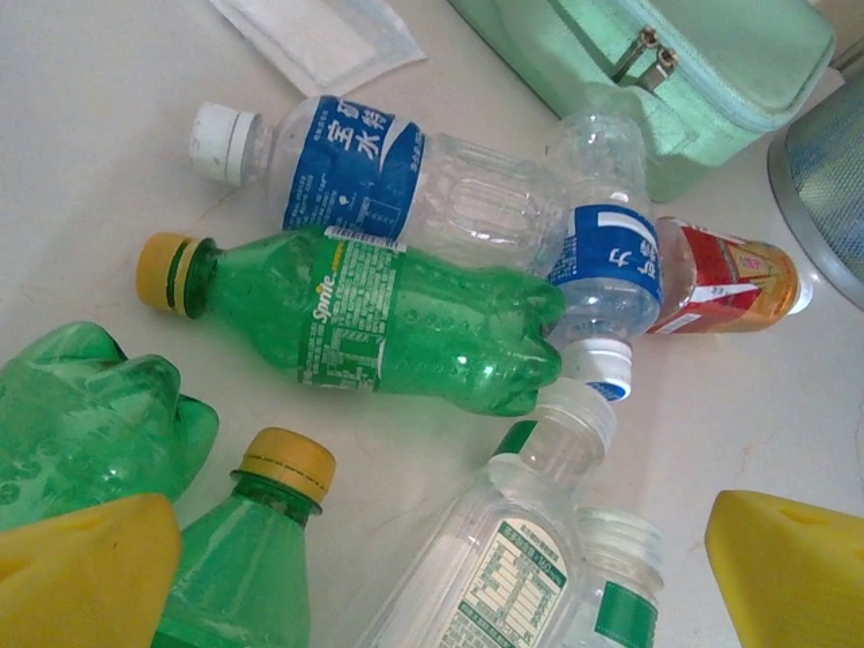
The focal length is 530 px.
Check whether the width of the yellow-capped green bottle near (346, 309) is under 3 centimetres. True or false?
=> False.
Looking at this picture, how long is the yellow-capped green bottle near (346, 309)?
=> 15.4 centimetres.
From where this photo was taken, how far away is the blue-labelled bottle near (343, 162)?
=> 20.6 centimetres.
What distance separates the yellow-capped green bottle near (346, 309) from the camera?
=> 18.4 centimetres.
